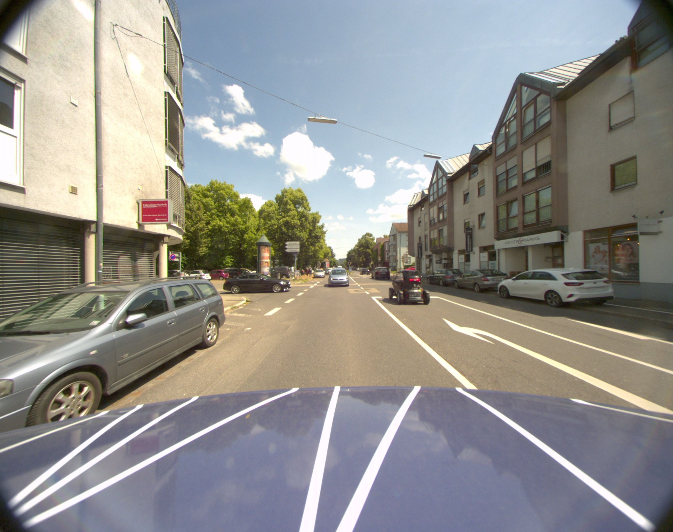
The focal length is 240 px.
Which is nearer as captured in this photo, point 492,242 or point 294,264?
point 492,242

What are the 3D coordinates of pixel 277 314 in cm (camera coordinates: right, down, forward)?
(-227, 174, 887)

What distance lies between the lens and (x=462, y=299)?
42.7 ft

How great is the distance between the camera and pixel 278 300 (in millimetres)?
12741

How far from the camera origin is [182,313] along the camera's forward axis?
4.48m

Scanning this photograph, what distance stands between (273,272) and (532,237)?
28.2 meters

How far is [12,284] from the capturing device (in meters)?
5.05

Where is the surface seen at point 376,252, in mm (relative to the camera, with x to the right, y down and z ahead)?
(12837, -5357, 77626)

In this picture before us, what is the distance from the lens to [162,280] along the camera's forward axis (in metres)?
8.74

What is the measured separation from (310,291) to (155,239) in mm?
10399

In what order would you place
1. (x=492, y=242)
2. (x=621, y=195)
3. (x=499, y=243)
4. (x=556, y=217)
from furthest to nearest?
(x=492, y=242), (x=499, y=243), (x=556, y=217), (x=621, y=195)

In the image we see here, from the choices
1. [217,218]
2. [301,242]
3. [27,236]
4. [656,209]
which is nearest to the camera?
[27,236]

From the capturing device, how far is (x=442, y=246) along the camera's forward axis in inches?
1050

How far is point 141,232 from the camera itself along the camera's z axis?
7.75 metres

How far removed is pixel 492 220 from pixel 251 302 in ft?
62.3

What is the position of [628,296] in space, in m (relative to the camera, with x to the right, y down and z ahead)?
(12.63, 1.21, 10.27)

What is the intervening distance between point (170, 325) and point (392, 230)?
6496cm

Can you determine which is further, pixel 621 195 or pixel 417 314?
pixel 621 195

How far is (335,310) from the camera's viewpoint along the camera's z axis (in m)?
9.43

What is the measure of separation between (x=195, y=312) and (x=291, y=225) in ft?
98.3

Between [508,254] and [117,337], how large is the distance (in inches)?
836

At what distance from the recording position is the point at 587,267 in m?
12.1
